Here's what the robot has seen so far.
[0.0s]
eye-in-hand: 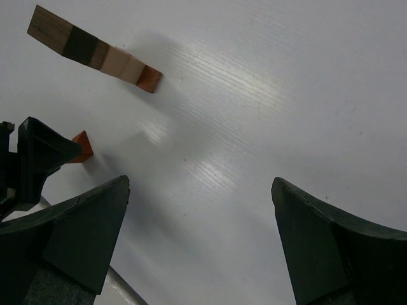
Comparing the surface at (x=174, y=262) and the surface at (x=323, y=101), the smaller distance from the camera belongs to the surface at (x=323, y=101).
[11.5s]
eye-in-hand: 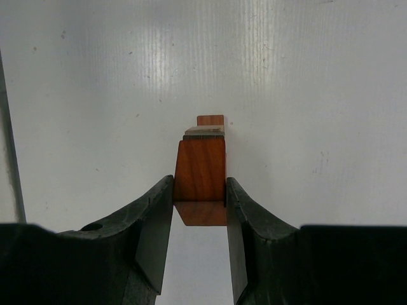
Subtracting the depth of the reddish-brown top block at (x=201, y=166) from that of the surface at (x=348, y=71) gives 117 mm.
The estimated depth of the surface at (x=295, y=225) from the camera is 306 mm.
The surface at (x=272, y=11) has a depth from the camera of 266 mm.
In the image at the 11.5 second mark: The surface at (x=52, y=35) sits 292 mm from the camera.
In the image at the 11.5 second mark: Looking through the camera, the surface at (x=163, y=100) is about 294 mm away.
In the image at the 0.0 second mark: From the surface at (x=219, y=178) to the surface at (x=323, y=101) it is 139 mm.
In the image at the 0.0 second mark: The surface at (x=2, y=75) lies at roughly 457 mm from the camera.
